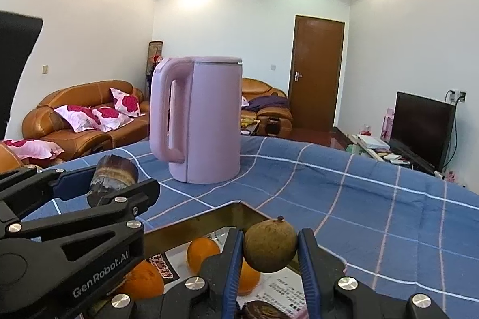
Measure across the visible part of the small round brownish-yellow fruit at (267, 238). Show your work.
Physical size: about 2.4 cm
Opposite edges: (262, 221), (278, 270)
Size in the image = sqrt((278 - 262)^2 + (270 - 221)^2) = 52 px
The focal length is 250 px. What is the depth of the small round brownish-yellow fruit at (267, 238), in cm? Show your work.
Depth = focal length * physical size / size in the image = 250 * 2.4 / 52 = 11.5 cm
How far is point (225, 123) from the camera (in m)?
0.402
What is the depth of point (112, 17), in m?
2.532
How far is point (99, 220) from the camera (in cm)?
9.5
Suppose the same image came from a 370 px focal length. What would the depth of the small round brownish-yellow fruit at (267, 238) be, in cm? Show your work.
Depth = focal length * physical size / size in the image = 370 * 2.4 / 52 = 17.1 cm
